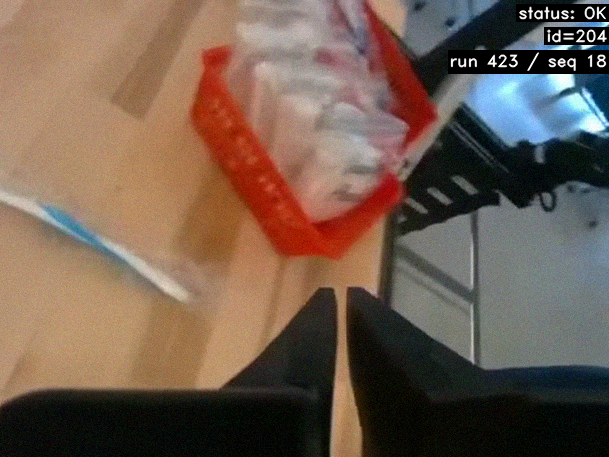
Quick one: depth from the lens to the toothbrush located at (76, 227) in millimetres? 225 millimeters
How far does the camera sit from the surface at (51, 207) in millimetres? 223 millimeters
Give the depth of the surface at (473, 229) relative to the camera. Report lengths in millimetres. 2269 millimeters
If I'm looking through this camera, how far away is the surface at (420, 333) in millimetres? 77 millimeters
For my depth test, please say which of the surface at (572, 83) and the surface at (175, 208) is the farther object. the surface at (572, 83)
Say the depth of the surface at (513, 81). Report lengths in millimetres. 3343 millimeters
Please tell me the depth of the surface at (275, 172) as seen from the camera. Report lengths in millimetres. 262 millimeters
